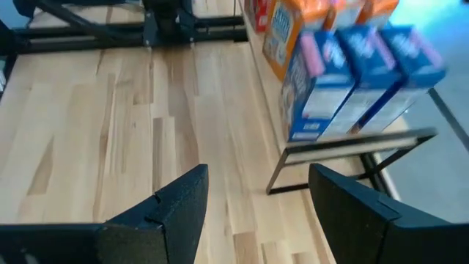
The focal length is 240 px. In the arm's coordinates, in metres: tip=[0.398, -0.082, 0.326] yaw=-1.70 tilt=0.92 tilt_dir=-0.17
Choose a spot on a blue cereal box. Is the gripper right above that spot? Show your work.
Blue cereal box: at (421, 65)
Spot straight below the gripper: (236, 249)
Error right in the picture ≈ 0.170 m
Error up in the picture ≈ 0.135 m
Picture right, in the arm's axes = (cos(yaw), sin(yaw)) = (cos(-1.70), sin(-1.70)) = (-0.129, -0.992)
Picture up, in the arm's axes = (-sin(yaw), cos(yaw)) = (0.992, -0.129)
Move = error right × picture right + error up × picture up = 0.170 × (-0.129, -0.992) + 0.135 × (0.992, -0.129) = (0.112, -0.186) m
Goal = tip + move = (0.398, -0.082) + (0.112, -0.186) = (0.510, -0.268) m
Length of the move = √(0.112² + (-0.186)²) = 0.217 m
Lined up (within 0.02 m)? 0.217 ≥ 0.02, so no
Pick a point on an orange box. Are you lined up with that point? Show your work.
Orange box: at (295, 15)
Spot straight below the gripper: (236, 249)
Error right in the picture ≈ 0.060 m
Error up in the picture ≈ 0.228 m
Picture right, in the arm's axes = (cos(yaw), sin(yaw)) = (cos(-1.70), sin(-1.70)) = (-0.129, -0.992)
Picture up, in the arm's axes = (-sin(yaw), cos(yaw)) = (0.992, -0.129)
Move = error right × picture right + error up × picture up = 0.060 × (-0.129, -0.992) + 0.228 × (0.992, -0.129) = (0.218, -0.089) m
Goal = tip + move = (0.398, -0.082) + (0.218, -0.089) = (0.616, -0.171) m
Length of the move = √(0.218² + (-0.089)²) = 0.235 m
Lined up (within 0.02 m)? 0.235 ≥ 0.02, so no
